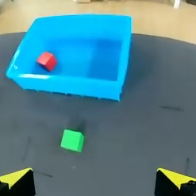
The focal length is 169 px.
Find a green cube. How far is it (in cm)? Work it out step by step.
Pixel: (71, 140)
Opposite edges: (70, 150), (74, 130)
Size in pixels = √((74 - 70)² + (150 - 130)²) = 20 px
Actual size ≈ 3.3 cm
Depth = focal length × actual size / size in pixels = 169 × 3.3 / 20 = 27.9 cm
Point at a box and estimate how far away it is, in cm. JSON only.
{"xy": [98, 87], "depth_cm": 27.1}
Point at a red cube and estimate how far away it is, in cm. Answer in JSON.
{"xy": [45, 60], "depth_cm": 33.1}
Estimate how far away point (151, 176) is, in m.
0.262
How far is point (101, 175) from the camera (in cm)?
27.4
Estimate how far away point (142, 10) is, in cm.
135.7
